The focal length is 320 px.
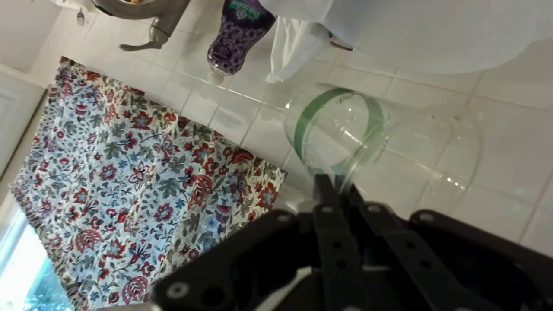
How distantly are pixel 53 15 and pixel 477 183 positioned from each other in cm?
205.7

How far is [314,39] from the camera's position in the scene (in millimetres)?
406

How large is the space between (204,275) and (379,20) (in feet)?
0.706

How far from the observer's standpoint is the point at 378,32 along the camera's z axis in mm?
235

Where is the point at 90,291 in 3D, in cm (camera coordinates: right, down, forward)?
(-37.2, 27.1, 63.2)

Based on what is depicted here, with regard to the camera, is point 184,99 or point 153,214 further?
point 184,99

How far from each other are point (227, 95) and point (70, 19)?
52.58 inches

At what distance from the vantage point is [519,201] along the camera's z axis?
36.9cm

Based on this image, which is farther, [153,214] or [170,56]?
[170,56]

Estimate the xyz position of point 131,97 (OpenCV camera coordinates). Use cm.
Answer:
(-34.9, -13.9, 75.8)

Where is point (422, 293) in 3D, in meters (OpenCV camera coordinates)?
(0.035, 0.034, 0.077)

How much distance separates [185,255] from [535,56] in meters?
0.588

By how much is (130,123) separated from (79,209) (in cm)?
24.2

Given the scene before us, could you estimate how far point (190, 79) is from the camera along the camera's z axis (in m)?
0.836

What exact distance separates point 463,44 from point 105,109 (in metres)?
0.867

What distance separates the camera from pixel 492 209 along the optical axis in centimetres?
38.2

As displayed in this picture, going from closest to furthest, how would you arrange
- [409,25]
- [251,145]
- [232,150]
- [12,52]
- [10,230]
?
[409,25]
[232,150]
[251,145]
[10,230]
[12,52]

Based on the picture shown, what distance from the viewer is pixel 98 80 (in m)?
0.925

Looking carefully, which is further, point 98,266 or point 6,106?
point 6,106

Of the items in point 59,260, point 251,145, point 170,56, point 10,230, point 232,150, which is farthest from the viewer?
point 10,230

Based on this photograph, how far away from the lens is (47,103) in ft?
3.489

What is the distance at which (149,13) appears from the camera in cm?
72.9

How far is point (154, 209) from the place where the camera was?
0.592 meters
